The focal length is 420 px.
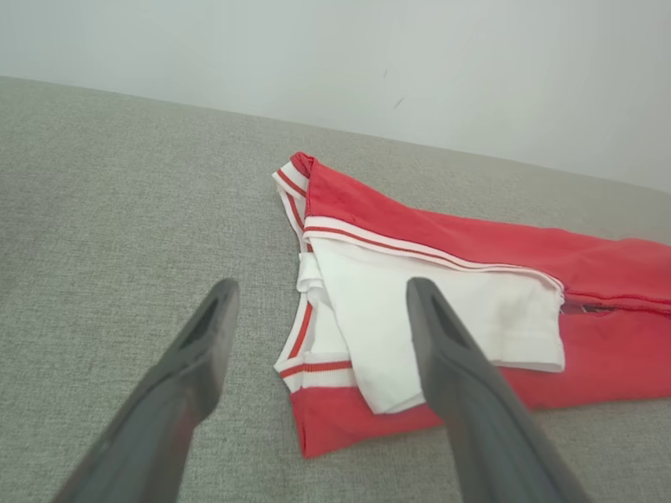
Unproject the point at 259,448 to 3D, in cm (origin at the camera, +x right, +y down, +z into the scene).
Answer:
(-3.3, 8.7, 17.7)

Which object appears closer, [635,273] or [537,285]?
[537,285]

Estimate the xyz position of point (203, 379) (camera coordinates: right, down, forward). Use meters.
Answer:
(-0.025, 0.025, 0.077)

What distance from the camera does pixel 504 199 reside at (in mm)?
411

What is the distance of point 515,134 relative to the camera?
69.8 cm

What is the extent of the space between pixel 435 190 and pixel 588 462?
0.245 metres

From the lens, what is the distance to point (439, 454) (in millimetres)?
197

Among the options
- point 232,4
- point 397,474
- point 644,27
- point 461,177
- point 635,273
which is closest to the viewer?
point 397,474

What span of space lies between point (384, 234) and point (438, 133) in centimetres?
45.9

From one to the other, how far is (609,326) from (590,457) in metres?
0.099

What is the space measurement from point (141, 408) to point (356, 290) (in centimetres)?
17.2

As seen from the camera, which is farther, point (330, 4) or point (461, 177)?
point (330, 4)

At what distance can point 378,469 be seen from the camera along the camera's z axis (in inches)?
7.26

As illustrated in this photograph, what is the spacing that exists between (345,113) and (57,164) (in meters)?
0.433

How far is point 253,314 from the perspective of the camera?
0.224 meters

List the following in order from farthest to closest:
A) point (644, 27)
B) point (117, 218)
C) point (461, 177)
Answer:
point (644, 27) → point (461, 177) → point (117, 218)

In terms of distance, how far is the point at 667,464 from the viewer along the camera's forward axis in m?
0.226

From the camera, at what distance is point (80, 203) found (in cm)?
25.7

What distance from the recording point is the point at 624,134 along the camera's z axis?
0.726m

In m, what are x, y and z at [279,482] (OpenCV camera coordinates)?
(-0.024, 0.099, 0.170)

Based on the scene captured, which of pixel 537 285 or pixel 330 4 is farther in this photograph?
pixel 330 4

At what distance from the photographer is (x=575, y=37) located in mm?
619

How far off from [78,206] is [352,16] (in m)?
0.453
